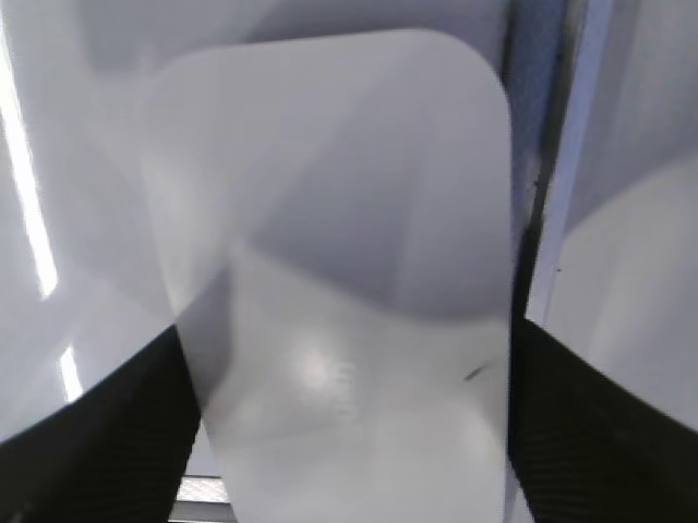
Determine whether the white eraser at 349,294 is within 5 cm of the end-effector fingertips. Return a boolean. True
